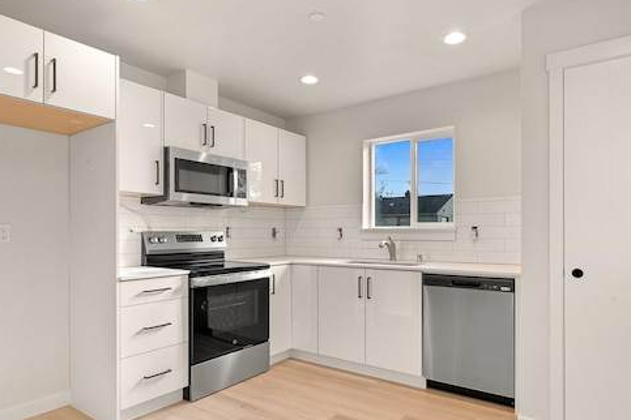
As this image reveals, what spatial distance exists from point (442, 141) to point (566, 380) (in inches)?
86.5

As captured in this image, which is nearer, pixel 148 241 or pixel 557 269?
pixel 557 269

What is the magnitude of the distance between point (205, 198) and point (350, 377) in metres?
1.81

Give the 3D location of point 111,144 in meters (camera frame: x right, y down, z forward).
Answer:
(-1.20, -0.39, 2.48)

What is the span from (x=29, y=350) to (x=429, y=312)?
8.57 ft

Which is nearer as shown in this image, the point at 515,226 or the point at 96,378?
the point at 96,378

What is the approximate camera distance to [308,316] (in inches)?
139

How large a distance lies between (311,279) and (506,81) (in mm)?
2262

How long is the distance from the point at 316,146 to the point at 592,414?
10.7 ft

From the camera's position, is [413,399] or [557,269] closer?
[557,269]

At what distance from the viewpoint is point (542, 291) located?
7.34 feet

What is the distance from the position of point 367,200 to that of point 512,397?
2139 millimetres

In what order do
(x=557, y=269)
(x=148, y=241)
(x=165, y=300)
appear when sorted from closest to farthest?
(x=557, y=269)
(x=165, y=300)
(x=148, y=241)

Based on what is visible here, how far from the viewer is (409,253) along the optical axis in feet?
12.1

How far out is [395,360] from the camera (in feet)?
9.91

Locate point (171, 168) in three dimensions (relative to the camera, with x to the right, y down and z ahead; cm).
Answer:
(-102, -29, 297)

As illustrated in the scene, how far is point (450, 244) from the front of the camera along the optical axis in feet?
11.4

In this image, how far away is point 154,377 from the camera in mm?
2529

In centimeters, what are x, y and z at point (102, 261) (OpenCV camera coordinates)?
(-127, 31, 247)

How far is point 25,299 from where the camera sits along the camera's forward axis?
2.57 m

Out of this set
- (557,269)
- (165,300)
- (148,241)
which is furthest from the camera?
(148,241)

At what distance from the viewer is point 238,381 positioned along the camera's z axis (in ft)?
9.95

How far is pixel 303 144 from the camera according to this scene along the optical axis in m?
4.42
